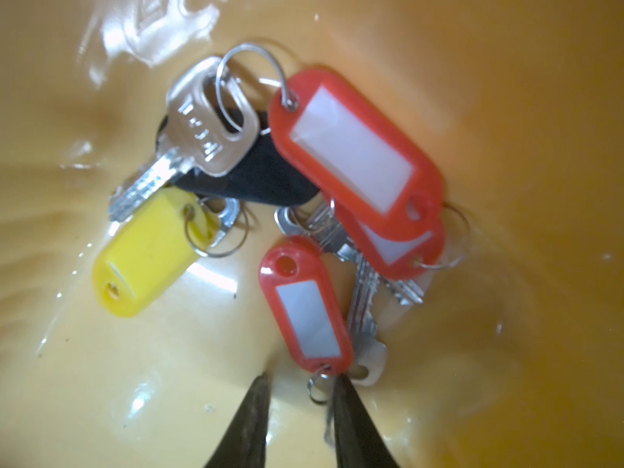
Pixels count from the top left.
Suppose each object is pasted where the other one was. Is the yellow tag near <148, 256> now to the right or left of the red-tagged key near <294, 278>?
right
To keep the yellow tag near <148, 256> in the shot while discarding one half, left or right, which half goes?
right
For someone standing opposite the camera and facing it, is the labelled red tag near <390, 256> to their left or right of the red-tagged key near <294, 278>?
left
